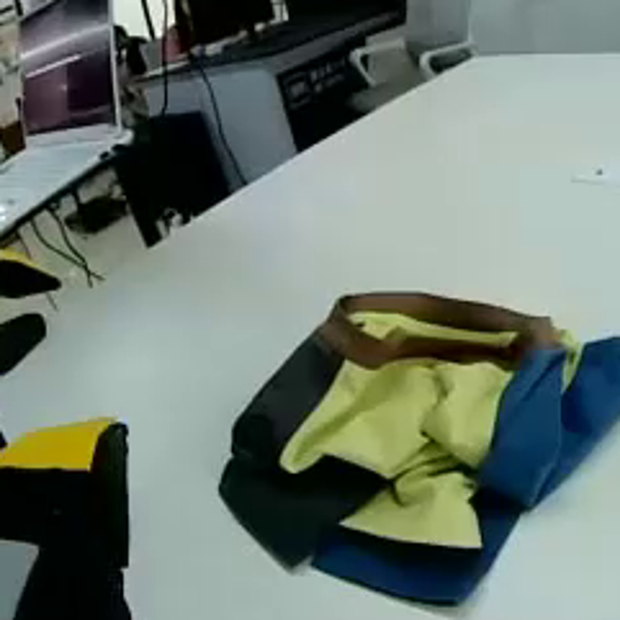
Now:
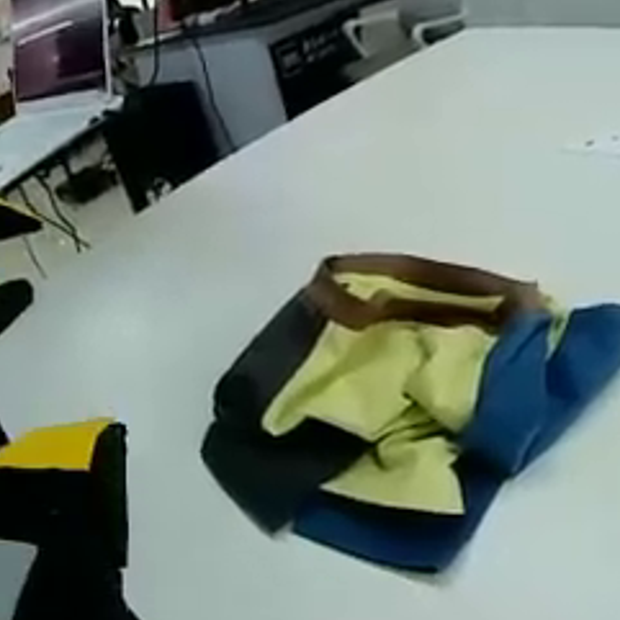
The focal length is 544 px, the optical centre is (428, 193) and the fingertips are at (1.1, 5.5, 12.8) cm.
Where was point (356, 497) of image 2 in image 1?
[375, 533]
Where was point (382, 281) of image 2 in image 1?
[397, 319]
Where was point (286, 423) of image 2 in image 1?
[304, 460]
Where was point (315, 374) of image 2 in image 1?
[332, 413]
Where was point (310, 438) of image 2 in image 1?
[328, 475]
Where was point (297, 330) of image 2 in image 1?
[313, 370]
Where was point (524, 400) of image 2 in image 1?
[539, 434]
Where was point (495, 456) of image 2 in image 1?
[511, 490]
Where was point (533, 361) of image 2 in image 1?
[549, 396]
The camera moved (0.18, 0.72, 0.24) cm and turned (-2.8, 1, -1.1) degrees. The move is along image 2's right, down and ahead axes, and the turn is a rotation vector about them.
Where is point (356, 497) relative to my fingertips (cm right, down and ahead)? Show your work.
In image 1: (375, 533)
Lens distortion: too large to triangulate
Depth by eye ≈ 24.0 cm
Right of the camera ≈ -3.6 cm
Down from the camera ≈ 15.2 cm
From the fingertips = (right, down, depth) − fingertips = (-3.6, 15.2, 24.0) − (1.1, 5.5, 12.8) = (-4.7, 9.7, 11.2) cm
Would the fingertips close on that exact spot? no
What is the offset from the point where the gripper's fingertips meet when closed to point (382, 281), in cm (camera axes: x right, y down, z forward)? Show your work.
In image 1: (397, 319)
Lens distortion: too large to triangulate
Depth by eye ≈ 31.5 cm
Right of the camera = (x − centre x) × depth ÷ focal length = (382 − 428) × 31.5 ÷ 544 = -2.7 cm
Down from the camera = (y − centre y) × depth ÷ focal length = (281 − 193) × 31.5 ÷ 544 = 5.1 cm
From the fingertips = (right, down, depth) − fingertips = (-2.7, 5.1, 31.5) − (1.1, 5.5, 12.8) = (-3.8, -0.4, 18.7) cm
Would the fingertips close on that exact spot? no
